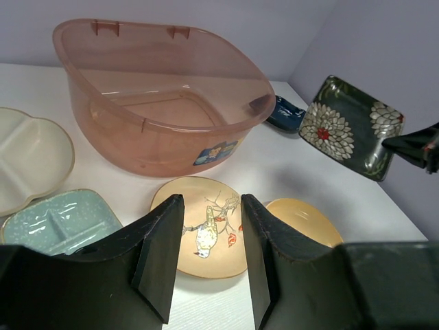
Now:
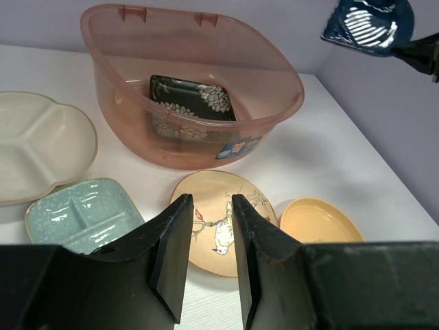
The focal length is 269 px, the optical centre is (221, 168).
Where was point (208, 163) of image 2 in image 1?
[187, 169]
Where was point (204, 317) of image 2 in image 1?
[188, 320]
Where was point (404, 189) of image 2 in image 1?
[375, 186]
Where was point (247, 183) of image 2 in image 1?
[225, 187]
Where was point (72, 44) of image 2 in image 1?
[45, 58]
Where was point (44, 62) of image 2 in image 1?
[16, 76]
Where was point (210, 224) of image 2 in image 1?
[191, 229]
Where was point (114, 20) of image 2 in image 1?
[87, 34]
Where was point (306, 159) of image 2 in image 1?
[281, 162]
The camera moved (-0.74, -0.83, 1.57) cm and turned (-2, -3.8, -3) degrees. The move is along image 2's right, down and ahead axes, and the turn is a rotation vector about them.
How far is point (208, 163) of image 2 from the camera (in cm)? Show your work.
Same point in image 1: (187, 169)
Lens distortion: small
Corrected for the turn = (187, 169) rotated by (2, 3.8, 3) degrees = (205, 158)
Parallax in y = 158 − 163 = -5 px, too small to triangulate
Depth ≈ 50.3 cm
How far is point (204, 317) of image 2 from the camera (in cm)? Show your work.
Same point in image 1: (188, 320)
Lens distortion: small
Corrected for the turn = (188, 320) rotated by (2, 3.8, 3) degrees = (199, 305)
Parallax in y = 305 − 317 = -12 px
Pixels from centre = 305 − 168 = 137 px
Depth = (focal length × move down − pixels from centre × move ahead) / parallax = (269 × (-0.83) − 137 × 1.57) / (-12) = (-223.27 − 215.09) / (-12) = -438.36 / (-12) = 36.5 cm
